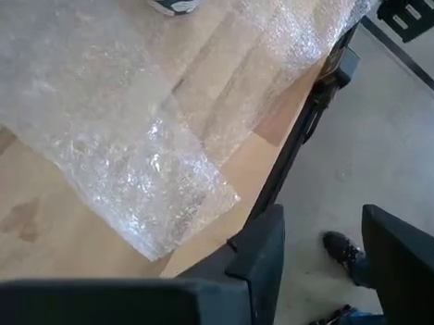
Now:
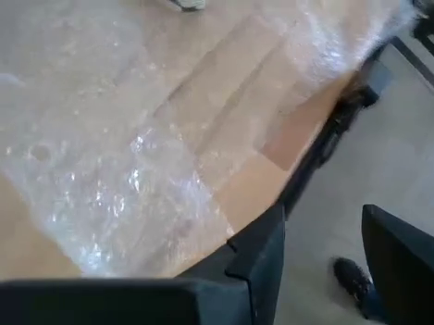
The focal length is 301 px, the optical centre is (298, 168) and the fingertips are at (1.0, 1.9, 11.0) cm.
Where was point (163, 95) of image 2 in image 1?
[168, 90]
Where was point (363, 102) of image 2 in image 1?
[338, 83]
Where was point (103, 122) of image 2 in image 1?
[123, 117]
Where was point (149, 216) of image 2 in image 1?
[171, 190]
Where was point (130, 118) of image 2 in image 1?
[143, 112]
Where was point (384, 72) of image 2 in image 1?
[352, 56]
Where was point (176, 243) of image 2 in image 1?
[196, 211]
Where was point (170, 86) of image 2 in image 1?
[172, 82]
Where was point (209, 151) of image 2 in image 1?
[211, 135]
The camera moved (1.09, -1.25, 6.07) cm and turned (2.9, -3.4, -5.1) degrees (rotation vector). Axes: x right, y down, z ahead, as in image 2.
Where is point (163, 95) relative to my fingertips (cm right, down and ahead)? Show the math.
Same point in image 1: (168, 90)
Lens distortion: small
With the camera's turn undone = (168, 90) rotated by (-2.9, 3.4, 5.1) degrees = (197, 98)
Disparity in x = 197 − 163 = 34 px
Pixels from centre = 197 − 298 = -101 px
Depth = (focal length × move right − pixels from centre × move ahead) / disparity = (301 × 1.09 − (-101) × 6.07) / 34 = (328.09 − (-613.07)) / 34 = 941.16 / 34 = 27.7 cm
Right of the camera = (x − centre x) × depth / focal length = (163 − 298) × 27.7 / 301 = -12.4 cm
Down from the camera = (y − centre y) × depth / focal length = (95 − 168) × 27.7 / 301 = -6.7 cm
Offset = (right, down, depth) − fingertips = (-12.4, -6.7, 27.7) − (1.0, 1.9, 11.0) = (-13.4, -8.6, 16.7) cm
Between the fingers? no
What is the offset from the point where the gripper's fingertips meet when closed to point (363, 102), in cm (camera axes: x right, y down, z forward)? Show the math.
Same point in image 1: (338, 83)
Lens distortion: small
With the camera's turn undone = (338, 83) rotated by (-2.9, 3.4, 5.1) degrees = (362, 103)
Disparity in x = 362 − 363 = -1 px, too small to triangulate
Estimated depth ≈ 31.4 cm
Right of the camera = (x − centre x) × depth / focal length = (363 − 298) × 31.4 / 301 = 6.8 cm
Down from the camera = (y − centre y) × depth / focal length = (102 − 168) × 31.4 / 301 = -6.9 cm
Offset = (right, down, depth) − fingertips = (6.8, -6.9, 31.4) − (1.0, 1.9, 11.0) = (5.8, -8.8, 20.4) cm
Between the fingers? no
